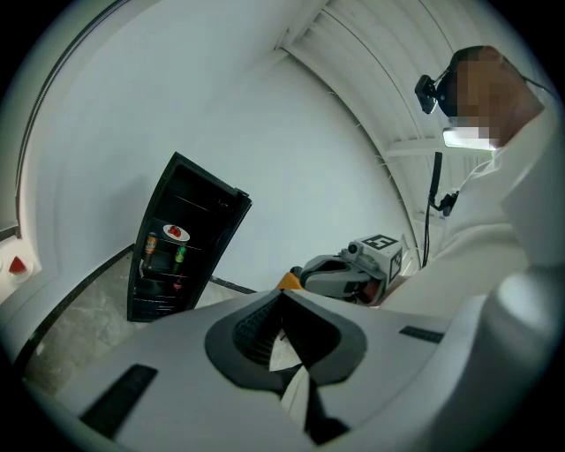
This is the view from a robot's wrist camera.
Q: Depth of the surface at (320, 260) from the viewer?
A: 24.4 centimeters
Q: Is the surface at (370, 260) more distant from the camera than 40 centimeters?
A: no
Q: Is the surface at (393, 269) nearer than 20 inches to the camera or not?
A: yes
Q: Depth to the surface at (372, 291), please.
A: 18.4 centimeters
